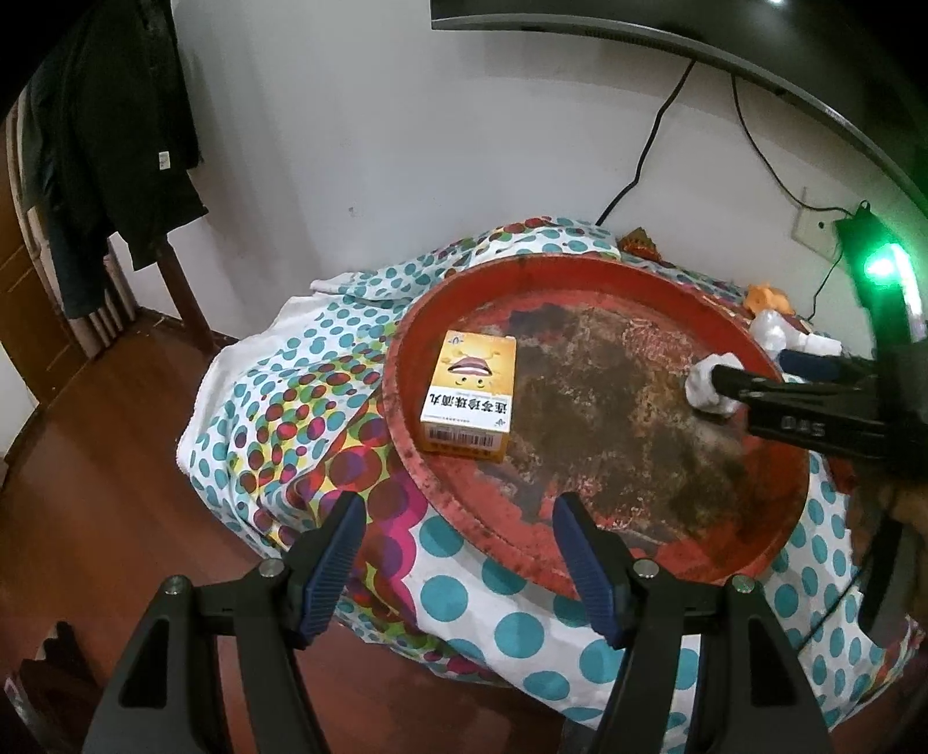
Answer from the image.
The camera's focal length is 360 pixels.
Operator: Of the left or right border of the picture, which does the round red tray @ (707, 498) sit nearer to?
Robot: right
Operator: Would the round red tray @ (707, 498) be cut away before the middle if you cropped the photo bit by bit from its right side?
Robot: yes
